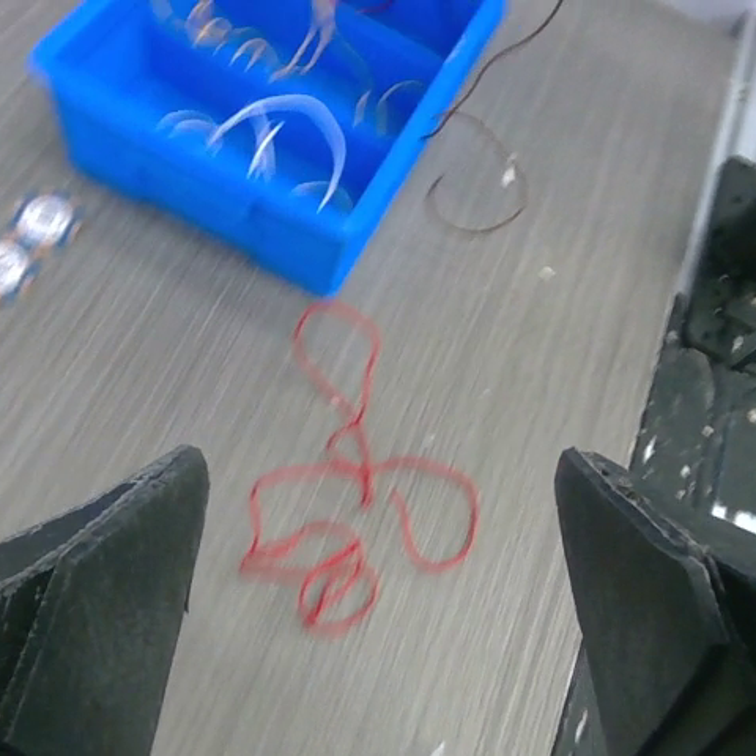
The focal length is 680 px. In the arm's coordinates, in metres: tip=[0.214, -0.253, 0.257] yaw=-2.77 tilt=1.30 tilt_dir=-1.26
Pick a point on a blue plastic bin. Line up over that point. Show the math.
Blue plastic bin: pixel (128, 71)
Where the gripper would land: (300, 595)
Offset right in the image ~ -0.134 m
Offset up in the image ~ 0.315 m
Image right, in the arm's axes = (cos(yaw), sin(yaw)) = (cos(-2.77), sin(-2.77)) = (-0.932, -0.363)
Image up, in the arm's axes = (-sin(yaw), cos(yaw)) = (0.363, -0.932)
Move = offset right * image right + offset up * image up = -0.134 * (-0.932, -0.363) + 0.315 * (0.363, -0.932) = (0.239, -0.245) m
New position = tip + move = (0.214, -0.253) + (0.239, -0.245) = (0.453, -0.498) m
Distance to move = sqrt(0.239**2 + (-0.245)**2) = 0.342 m
Lined up to begin with (within 0.02 m)? 0.342 >= 0.02, so no
